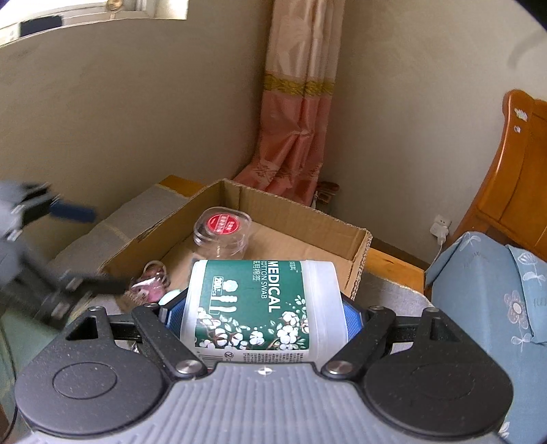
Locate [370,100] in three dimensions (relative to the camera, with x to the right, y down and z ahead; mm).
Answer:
(417, -528, 842)

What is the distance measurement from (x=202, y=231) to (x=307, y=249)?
164 mm

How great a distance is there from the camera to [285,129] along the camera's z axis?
0.811m

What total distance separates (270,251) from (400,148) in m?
0.852

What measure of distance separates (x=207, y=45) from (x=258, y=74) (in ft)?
0.902

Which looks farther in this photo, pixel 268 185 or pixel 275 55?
pixel 268 185

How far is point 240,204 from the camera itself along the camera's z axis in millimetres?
415

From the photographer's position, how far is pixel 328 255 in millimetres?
389

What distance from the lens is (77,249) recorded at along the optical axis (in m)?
0.342

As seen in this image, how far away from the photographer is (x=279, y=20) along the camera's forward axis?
0.560 metres

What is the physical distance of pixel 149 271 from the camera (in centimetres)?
30.5

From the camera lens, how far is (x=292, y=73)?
65.7 centimetres

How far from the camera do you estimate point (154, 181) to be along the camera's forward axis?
1.839 feet

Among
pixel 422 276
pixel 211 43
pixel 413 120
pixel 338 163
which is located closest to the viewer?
pixel 422 276

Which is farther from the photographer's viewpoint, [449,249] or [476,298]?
[449,249]

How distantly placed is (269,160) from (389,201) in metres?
0.598

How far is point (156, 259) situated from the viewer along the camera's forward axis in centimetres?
32.4

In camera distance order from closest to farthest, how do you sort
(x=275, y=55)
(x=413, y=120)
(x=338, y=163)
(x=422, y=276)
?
(x=422, y=276) → (x=275, y=55) → (x=413, y=120) → (x=338, y=163)

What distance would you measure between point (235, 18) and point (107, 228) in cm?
62.9

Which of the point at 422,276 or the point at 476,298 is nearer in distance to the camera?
the point at 422,276

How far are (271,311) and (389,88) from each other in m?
1.021

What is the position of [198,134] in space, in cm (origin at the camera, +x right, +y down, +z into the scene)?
(-17.7, -26.6, 62.7)

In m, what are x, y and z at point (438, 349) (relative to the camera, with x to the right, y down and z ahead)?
(0.050, 0.033, 0.055)
